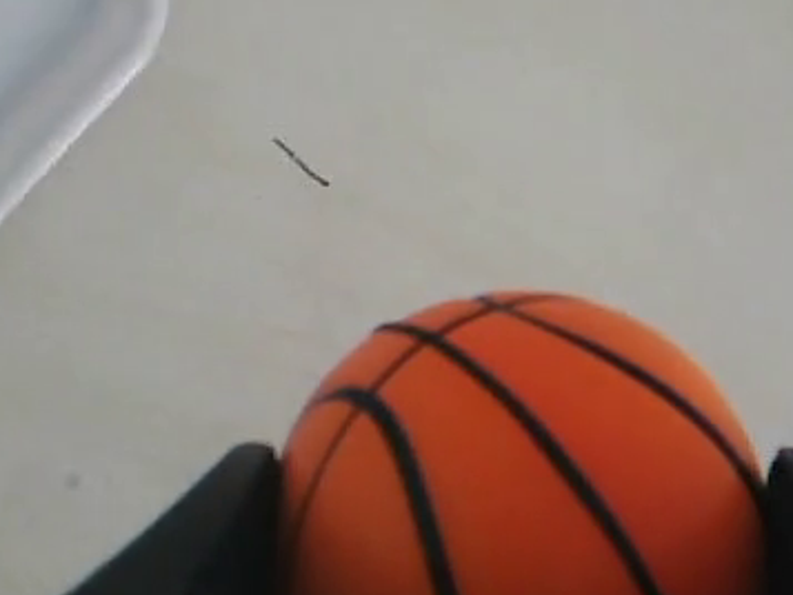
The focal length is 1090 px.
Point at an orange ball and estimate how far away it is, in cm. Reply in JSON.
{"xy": [525, 538], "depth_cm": 9.6}
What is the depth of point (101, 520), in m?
0.327
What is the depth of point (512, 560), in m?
0.095
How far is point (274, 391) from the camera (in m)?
0.345
